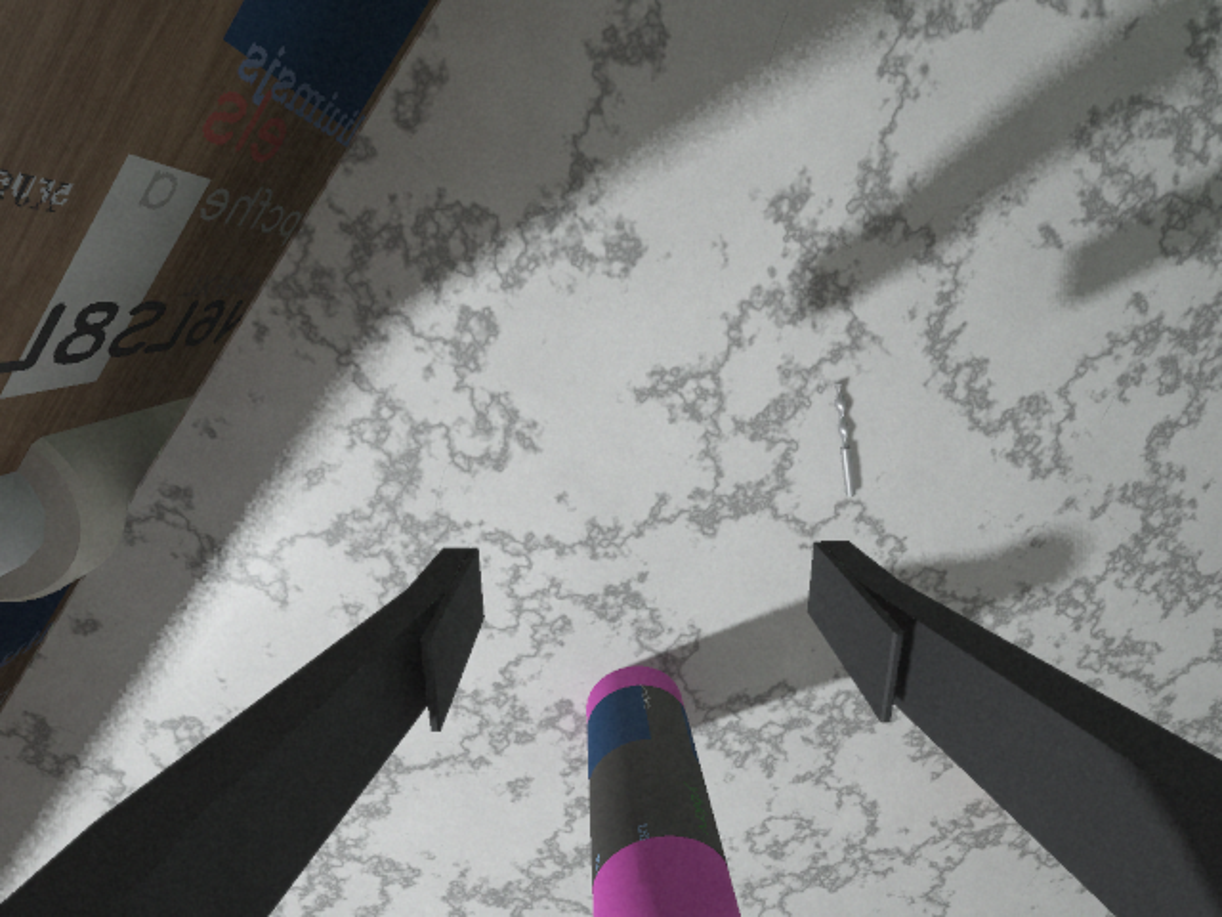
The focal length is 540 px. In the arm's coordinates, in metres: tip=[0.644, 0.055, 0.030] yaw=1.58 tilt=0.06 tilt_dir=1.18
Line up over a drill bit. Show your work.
Drill bit: at (844, 444)
Spot straight below the gripper: (614, 456)
Error right in the picture ~ 0.109 m
Error up in the picture ~ 0.004 m
Picture right, in the arm's axes = (cos(yaw), sin(yaw)) = (cos(1.58), sin(1.58)) = (-0.009, 1.000)
Picture up, in the arm's axes = (-sin(yaw), cos(yaw)) = (-1.000, -0.009)
Move = error right * picture right + error up * picture up = 0.109 * (-0.009, 1.000) + 0.004 * (-1.000, -0.009) = (-0.005, 0.109) m
Goal = tip + move = (0.644, 0.055) + (-0.005, 0.109) = (0.639, 0.164) m
Length of the move = sqrt((-0.005)**2 + 0.109**2) = 0.109 m
Lined up before moving (within 0.02 m)? 0.109 >= 0.02, so no
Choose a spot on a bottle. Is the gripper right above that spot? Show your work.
Bottle: at (650, 805)
Spot straight below the gripper: (614, 456)
Error right in the picture ~ 0.006 m
Error up in the picture ~ -0.117 m
Picture right, in the arm's axes = (cos(yaw), sin(yaw)) = (cos(1.58), sin(1.58)) = (-0.009, 1.000)
Picture up, in the arm's axes = (-sin(yaw), cos(yaw)) = (-1.000, -0.009)
Move = error right * picture right + error up * picture up = 0.006 * (-0.009, 1.000) + (-0.117) * (-1.000, -0.009) = (0.117, 0.007) m
Goal = tip + move = (0.644, 0.055) + (0.117, 0.007) = (0.761, 0.062) m
Length of the move = sqrt(0.117**2 + 0.007**2) = 0.117 m
Lined up (within 0.02 m)? 0.117 >= 0.02, so no
